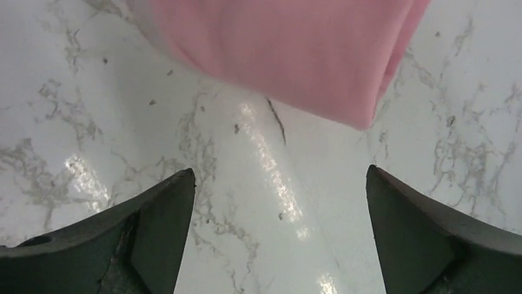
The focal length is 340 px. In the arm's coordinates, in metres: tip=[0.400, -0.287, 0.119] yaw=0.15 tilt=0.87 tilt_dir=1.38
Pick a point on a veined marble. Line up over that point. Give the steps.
Veined marble: pixel (102, 116)
Spot straight below the gripper: (227, 150)
Gap right in the image: about -0.079 m
Gap up in the image: about 0.025 m
Image right, in the arm's axes = (cos(yaw), sin(yaw)) = (cos(0.15), sin(0.15)) = (0.989, 0.149)
Image up, in the arm's axes = (-sin(yaw), cos(yaw)) = (-0.149, 0.989)
Move = gap right * image right + gap up * image up = -0.079 * (0.989, 0.149) + 0.025 * (-0.149, 0.989) = (-0.082, 0.013) m
Goal = tip + move = (0.400, -0.287) + (-0.082, 0.013) = (0.318, -0.274) m
Length of the move = sqrt((-0.082)^2 + 0.013^2) = 0.083 m
Lined up before the move (within 0.02 m)? 0.083 >= 0.02, so no
